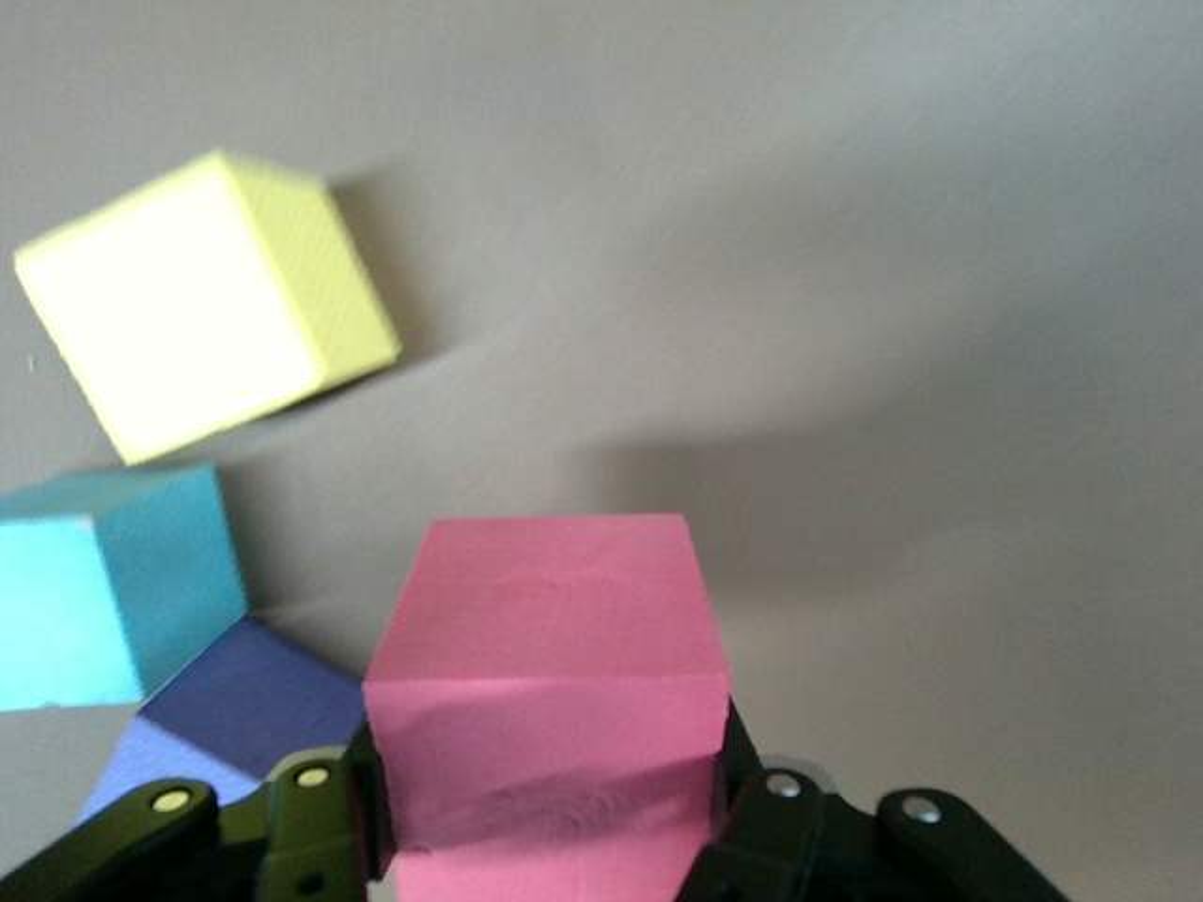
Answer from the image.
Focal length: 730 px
<question>Horizontal centring check: should the light blue block @ column 119, row 568 move left or right, with the camera held still?</question>
<answer>right</answer>
<question>Imagine the robot picked up the pink block @ column 549, row 684 and placed it at the yellow block @ column 211, row 299. Would it have moved the object closer to the camera or farther from the camera?</question>
<answer>farther</answer>
<question>The yellow block @ column 211, row 299 is where the pink block @ column 549, row 684 has to end up. Which way does it move, left or right?</question>
<answer>left</answer>
<question>Which side is the pink block @ column 549, row 684 on compared to the purple block @ column 256, row 699 in the image, right or left?</question>
<answer>right</answer>
